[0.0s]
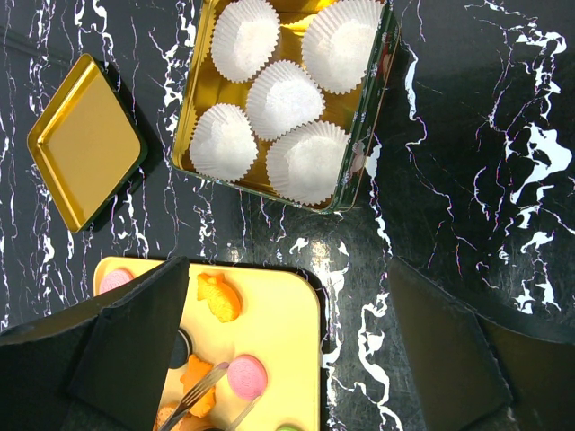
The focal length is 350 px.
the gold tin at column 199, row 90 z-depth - 333 millimetres.
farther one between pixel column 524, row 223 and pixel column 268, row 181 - Pixel column 268, row 181.
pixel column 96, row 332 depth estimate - 81 millimetres.
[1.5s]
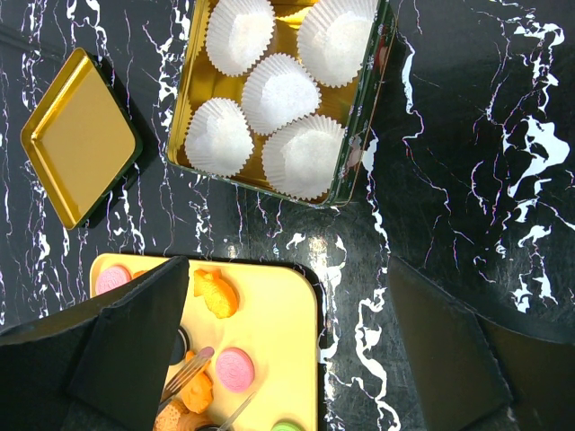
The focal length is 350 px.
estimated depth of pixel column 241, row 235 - 360 millimetres.
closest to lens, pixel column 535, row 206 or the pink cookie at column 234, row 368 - Pixel column 535, row 206.
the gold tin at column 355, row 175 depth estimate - 300 millimetres.
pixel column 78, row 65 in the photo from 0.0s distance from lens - 451 millimetres.
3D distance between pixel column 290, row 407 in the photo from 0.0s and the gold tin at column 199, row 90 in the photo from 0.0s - 319 millimetres.
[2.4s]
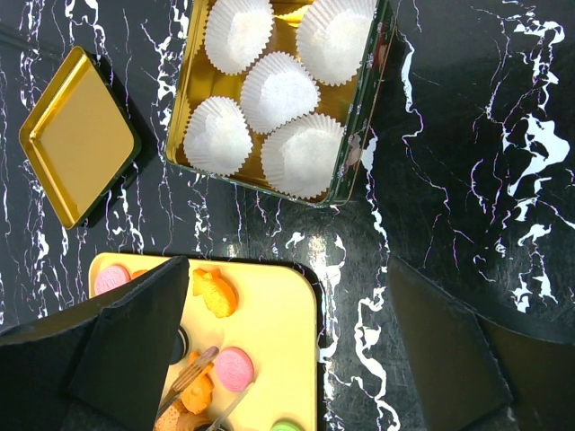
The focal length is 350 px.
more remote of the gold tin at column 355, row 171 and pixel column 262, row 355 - Pixel column 262, row 355.
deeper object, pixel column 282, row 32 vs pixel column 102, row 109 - Pixel column 102, row 109.
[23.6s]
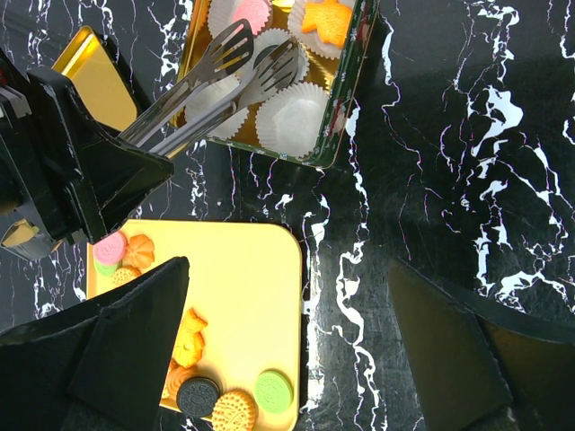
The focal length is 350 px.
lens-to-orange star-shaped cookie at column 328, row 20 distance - 320 millimetres.
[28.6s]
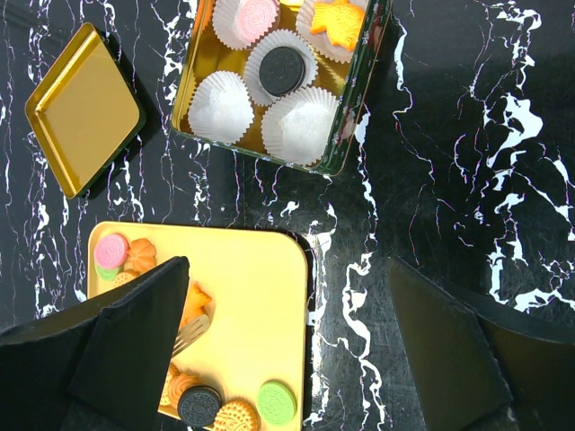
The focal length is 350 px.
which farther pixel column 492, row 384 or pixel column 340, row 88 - Pixel column 340, row 88.
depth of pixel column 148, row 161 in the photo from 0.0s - 420 millimetres.
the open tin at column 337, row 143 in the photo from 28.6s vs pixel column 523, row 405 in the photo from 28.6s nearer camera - Pixel column 523, row 405 in the photo from 28.6s.
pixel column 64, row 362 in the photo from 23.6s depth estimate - 69 millimetres.
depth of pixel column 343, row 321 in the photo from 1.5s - 317 millimetres.
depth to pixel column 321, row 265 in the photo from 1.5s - 325 millimetres.
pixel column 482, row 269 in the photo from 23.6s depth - 292 millimetres.
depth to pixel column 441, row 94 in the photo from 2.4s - 275 millimetres.
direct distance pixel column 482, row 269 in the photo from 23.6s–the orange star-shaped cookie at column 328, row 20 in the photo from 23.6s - 258 millimetres.
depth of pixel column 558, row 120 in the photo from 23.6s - 271 millimetres.
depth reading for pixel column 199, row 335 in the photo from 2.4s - 384 millimetres.
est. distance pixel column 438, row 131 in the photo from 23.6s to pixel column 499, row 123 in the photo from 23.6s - 48 millimetres.
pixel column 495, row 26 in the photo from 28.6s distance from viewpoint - 278 millimetres.
